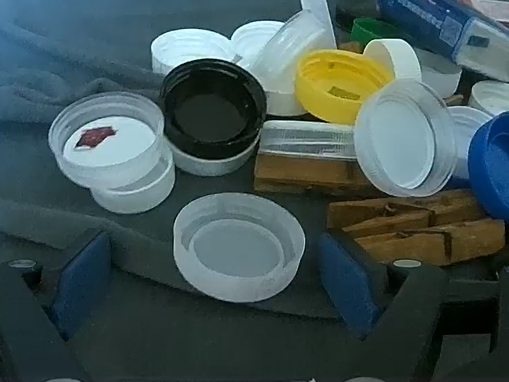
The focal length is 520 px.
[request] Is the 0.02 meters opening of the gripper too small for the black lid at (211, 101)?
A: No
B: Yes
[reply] B
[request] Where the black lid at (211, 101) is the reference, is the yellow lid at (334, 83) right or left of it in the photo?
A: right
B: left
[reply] A
